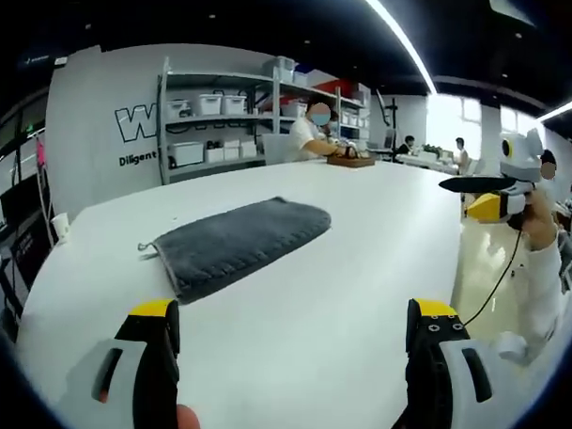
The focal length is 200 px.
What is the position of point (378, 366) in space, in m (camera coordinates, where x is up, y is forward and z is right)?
(-0.146, 0.133, 0.088)

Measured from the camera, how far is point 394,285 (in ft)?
0.79

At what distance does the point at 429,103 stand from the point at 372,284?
256.01 inches

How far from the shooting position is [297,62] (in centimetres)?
320.9

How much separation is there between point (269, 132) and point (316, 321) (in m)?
3.42

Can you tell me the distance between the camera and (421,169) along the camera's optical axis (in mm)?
1423

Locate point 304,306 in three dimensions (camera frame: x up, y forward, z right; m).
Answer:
(-0.112, 0.224, 0.023)

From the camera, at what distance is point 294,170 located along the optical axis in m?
1.15

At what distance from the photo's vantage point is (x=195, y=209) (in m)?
0.56

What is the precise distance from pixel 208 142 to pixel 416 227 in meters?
2.83

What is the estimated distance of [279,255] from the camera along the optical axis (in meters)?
0.32

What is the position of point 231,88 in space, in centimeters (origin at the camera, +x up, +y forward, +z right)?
(192.3, 253.3, -84.6)

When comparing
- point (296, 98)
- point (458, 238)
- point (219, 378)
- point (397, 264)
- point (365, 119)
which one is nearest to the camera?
point (219, 378)

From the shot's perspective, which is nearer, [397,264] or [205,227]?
[397,264]

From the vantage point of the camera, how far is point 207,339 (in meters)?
0.17

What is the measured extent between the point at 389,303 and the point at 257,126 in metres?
3.31

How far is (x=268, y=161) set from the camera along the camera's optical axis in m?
1.94

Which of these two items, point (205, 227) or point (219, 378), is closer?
point (219, 378)

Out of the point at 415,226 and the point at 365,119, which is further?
the point at 365,119

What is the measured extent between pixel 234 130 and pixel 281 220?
2866 millimetres

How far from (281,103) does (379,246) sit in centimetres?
349.6

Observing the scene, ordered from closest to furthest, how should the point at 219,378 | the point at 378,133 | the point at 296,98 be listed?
the point at 219,378
the point at 296,98
the point at 378,133

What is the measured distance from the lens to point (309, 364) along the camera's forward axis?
14.8cm
